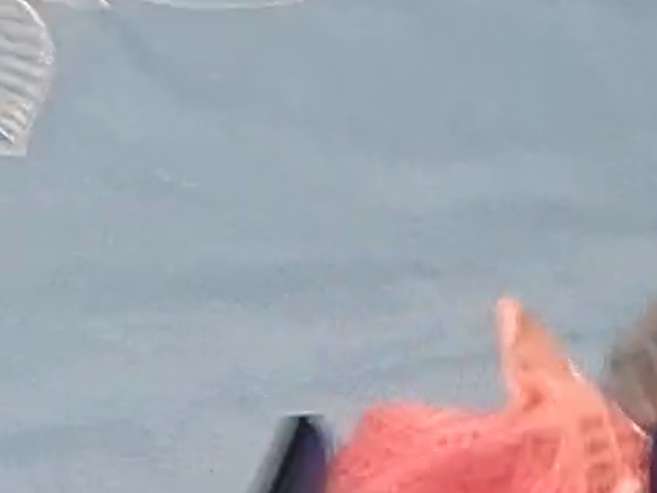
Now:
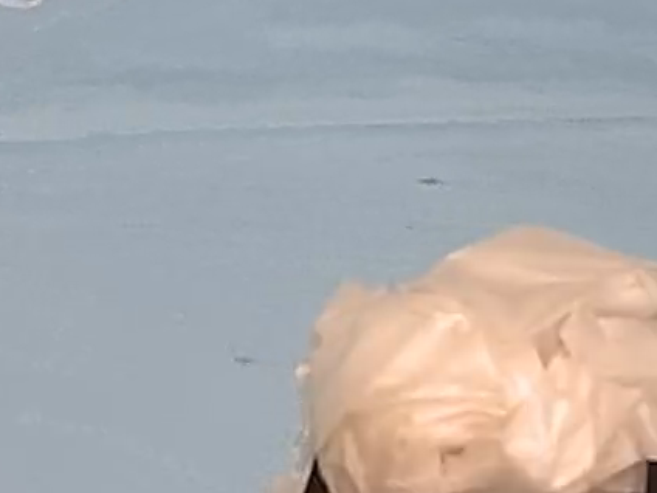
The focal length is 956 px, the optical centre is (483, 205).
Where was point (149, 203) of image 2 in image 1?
out of view
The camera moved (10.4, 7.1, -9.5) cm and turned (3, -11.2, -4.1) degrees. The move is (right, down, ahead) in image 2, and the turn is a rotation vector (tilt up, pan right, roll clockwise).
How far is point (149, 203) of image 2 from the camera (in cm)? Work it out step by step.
Same point in image 1: out of view, so can't triangulate
Estimated depth ≈ 27.5 cm
